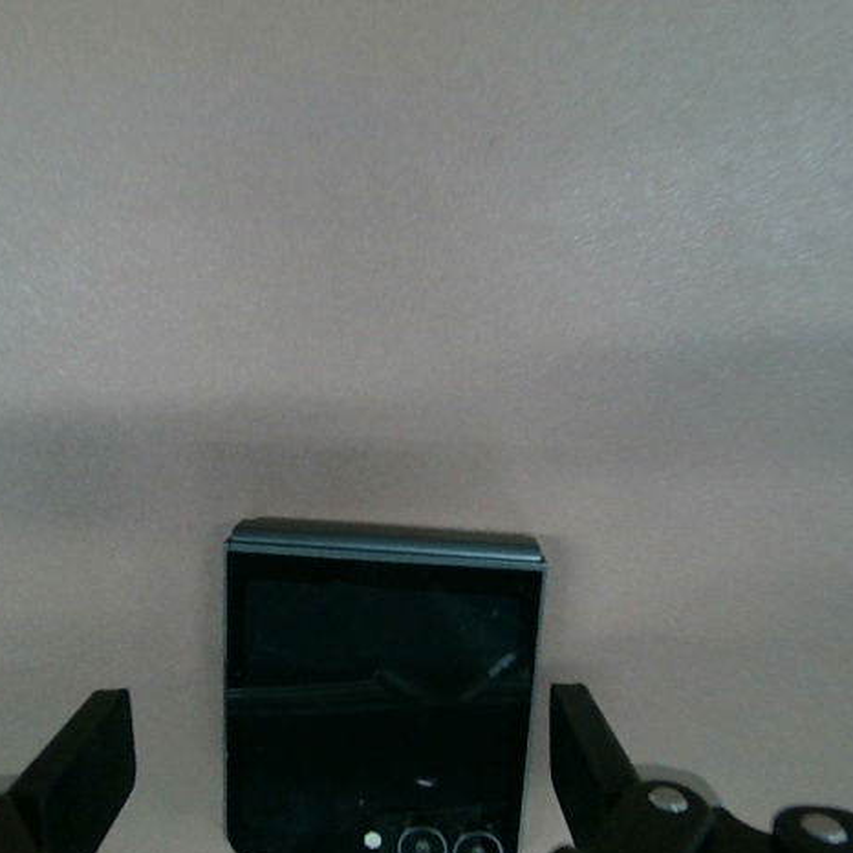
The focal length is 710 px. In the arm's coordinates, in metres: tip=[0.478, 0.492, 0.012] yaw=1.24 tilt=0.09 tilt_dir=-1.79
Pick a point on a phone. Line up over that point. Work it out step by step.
Phone: pixel (385, 696)
Where the gripper would land: (342, 700)
Offset right in the image ~ 0.010 m
Offset up in the image ~ 0.001 m
Image right, in the arm's axes = (cos(yaw), sin(yaw)) = (cos(1.24), sin(1.24)) = (0.325, 0.946)
Image up, in the arm's axes = (-sin(yaw), cos(yaw)) = (-0.946, 0.325)
Move = offset right * image right + offset up * image up = 0.010 * (0.325, 0.946) + 0.001 * (-0.946, 0.325) = (0.002, 0.010) m
Goal = tip + move = (0.478, 0.492) + (0.002, 0.010) = (0.480, 0.502) m
Length of the move = sqrt(0.002**2 + 0.010**2) = 0.010 m
Lined up to begin with (within 0.02 m)? 0.010 < 0.02, so yes
